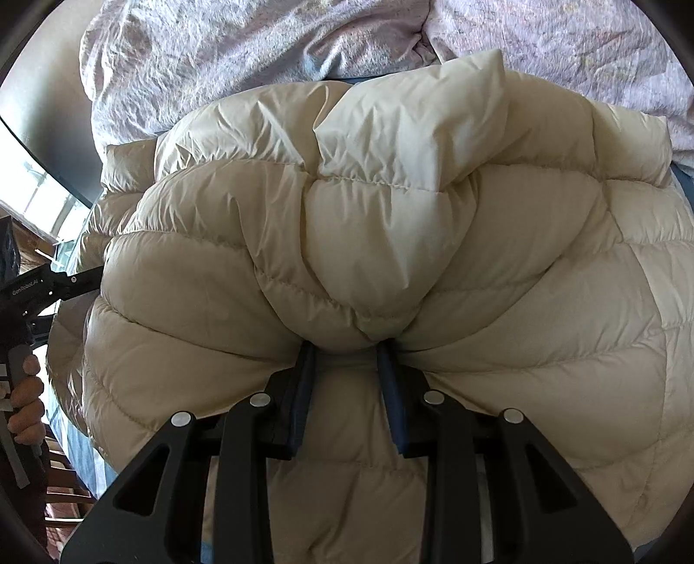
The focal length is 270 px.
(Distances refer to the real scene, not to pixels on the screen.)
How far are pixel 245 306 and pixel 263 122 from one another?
78 mm

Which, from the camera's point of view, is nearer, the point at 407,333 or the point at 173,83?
the point at 407,333

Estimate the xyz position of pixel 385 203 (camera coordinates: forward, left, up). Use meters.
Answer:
(0.080, -0.012, 0.024)

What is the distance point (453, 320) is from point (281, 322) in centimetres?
6.4

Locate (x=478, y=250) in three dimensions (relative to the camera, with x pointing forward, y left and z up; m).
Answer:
(0.079, -0.043, 0.010)

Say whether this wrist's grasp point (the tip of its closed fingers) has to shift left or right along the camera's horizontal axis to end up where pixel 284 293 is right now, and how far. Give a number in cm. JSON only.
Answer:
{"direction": "left", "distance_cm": 2.3}

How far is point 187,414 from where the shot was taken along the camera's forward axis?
0.06 metres

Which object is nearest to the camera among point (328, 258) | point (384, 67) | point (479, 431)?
point (479, 431)

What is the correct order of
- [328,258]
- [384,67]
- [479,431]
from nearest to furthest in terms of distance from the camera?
[479,431], [328,258], [384,67]

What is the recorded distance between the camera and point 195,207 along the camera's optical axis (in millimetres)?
89

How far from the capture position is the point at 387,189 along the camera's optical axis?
81 millimetres

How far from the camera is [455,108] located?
0.207ft

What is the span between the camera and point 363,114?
0.08m

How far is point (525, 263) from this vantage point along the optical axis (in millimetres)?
75

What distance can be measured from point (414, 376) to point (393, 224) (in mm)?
51

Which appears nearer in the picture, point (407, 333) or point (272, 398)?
point (272, 398)

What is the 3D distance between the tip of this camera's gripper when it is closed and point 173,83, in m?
0.42

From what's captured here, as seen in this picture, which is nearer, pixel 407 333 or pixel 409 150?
pixel 409 150

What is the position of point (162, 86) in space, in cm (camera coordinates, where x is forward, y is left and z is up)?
(24.2, 27.0, 28.7)

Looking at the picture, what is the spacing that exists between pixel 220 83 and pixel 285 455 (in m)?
0.37

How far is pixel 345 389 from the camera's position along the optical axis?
10.1cm

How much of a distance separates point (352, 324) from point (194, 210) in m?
0.07

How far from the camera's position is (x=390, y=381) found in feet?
0.28

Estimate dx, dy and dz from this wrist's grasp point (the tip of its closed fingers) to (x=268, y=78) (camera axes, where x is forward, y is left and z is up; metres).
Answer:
(0.116, 0.094, 0.282)

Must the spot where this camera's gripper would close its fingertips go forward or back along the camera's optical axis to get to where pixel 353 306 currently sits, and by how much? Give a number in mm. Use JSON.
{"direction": "back", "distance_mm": 39}

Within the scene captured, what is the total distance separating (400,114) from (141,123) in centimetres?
45.5

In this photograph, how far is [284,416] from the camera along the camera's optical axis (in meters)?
0.07
